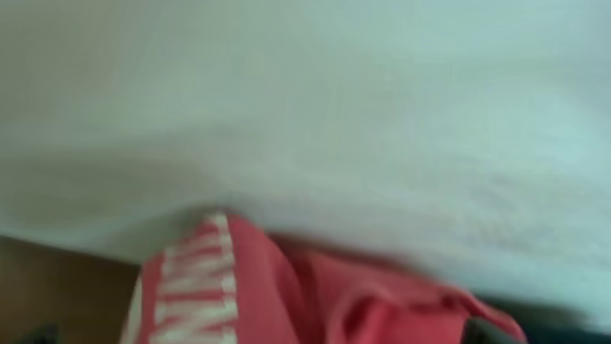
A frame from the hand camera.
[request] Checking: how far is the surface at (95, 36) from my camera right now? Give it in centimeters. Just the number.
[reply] 19.3
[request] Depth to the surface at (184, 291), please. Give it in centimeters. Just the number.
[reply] 25.6
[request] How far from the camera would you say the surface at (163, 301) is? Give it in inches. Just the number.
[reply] 10.1
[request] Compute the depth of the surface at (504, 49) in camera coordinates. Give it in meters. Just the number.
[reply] 0.165
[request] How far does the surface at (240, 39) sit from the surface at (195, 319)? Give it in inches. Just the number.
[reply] 5.6
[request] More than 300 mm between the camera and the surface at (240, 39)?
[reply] no
